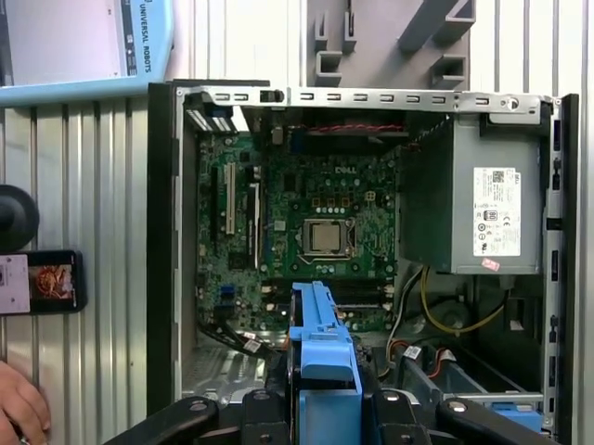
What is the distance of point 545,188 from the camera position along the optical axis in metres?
0.314

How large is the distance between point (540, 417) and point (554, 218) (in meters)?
0.171

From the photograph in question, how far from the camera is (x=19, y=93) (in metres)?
0.428

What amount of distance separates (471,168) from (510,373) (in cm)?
22.8

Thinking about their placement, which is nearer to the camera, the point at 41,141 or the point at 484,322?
the point at 484,322

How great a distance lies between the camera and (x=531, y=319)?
12.69 inches

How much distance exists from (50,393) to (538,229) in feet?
1.922

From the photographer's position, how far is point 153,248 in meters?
0.295

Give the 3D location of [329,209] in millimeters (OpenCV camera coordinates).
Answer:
(40, -20, 448)

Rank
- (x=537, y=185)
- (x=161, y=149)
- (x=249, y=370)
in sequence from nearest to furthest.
(x=161, y=149), (x=537, y=185), (x=249, y=370)

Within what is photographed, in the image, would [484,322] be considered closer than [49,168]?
Yes

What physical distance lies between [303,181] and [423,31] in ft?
0.726

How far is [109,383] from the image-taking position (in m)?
0.465

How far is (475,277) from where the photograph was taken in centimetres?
46.9

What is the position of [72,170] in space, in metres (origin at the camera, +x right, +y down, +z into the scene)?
(-0.284, -0.072, 0.461)

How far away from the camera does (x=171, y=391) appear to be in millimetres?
296

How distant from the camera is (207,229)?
1.474 ft

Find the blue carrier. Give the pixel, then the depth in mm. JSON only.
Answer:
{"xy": [324, 356], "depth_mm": 130}
